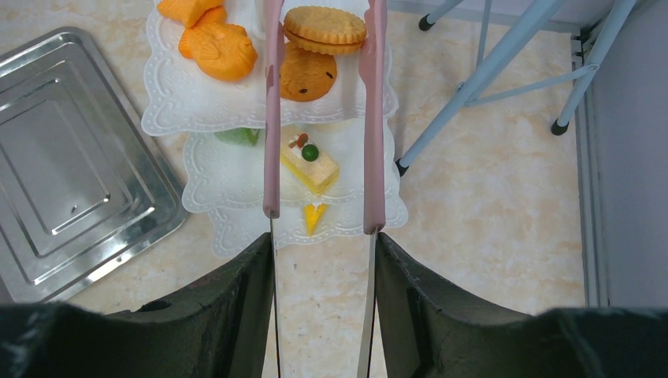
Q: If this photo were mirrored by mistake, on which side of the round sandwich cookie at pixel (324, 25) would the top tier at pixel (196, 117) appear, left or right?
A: right
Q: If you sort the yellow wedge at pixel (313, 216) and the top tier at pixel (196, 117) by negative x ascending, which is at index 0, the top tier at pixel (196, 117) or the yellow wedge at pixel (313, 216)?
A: the yellow wedge
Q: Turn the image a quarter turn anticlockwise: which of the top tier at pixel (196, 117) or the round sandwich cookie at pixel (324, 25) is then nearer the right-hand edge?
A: the top tier
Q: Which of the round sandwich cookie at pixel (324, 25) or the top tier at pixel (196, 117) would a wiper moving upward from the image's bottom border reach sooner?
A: the top tier
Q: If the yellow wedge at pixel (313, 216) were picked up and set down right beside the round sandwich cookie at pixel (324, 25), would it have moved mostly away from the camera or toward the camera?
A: toward the camera
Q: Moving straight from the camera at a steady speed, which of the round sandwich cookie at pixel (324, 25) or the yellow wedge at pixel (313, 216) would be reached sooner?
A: the round sandwich cookie
